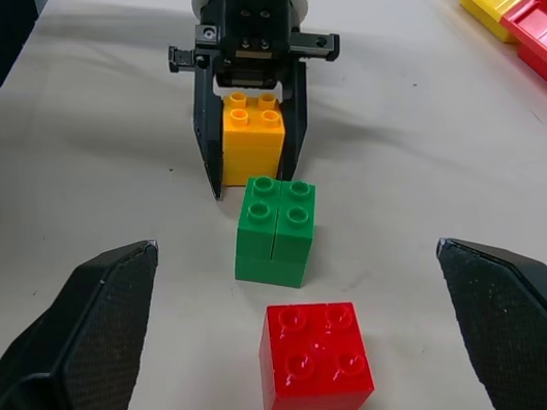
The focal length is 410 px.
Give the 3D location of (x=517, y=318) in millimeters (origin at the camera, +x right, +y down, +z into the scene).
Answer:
(44, 20, 74)

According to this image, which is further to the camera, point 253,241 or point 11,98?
point 11,98

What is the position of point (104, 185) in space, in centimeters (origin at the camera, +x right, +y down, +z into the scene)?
(-9.0, -1.0, 21.4)

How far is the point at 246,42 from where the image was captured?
205 mm

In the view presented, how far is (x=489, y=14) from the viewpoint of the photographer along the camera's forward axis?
1.250ft

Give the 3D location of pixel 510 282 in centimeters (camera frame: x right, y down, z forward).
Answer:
(4.3, 1.4, 7.6)

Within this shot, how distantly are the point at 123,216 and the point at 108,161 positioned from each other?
0.142 feet

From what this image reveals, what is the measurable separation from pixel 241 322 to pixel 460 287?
100 millimetres

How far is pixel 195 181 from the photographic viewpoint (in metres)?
0.223

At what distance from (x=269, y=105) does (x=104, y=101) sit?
0.121 m

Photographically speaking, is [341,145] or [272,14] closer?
[272,14]

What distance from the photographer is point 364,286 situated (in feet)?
0.624

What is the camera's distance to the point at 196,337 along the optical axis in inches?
6.44

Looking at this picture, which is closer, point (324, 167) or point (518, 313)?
point (518, 313)

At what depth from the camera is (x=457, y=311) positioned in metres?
0.095

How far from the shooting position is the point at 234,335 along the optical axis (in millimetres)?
166

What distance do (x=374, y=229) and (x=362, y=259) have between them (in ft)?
0.071

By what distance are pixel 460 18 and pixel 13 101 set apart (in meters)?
0.414

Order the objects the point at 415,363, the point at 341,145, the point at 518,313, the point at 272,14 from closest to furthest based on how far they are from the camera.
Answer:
the point at 518,313
the point at 415,363
the point at 272,14
the point at 341,145

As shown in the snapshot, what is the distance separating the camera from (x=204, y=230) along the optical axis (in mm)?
201

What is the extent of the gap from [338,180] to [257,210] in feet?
0.257

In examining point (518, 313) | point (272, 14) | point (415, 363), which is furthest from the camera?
point (272, 14)

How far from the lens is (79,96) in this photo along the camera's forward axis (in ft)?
0.878
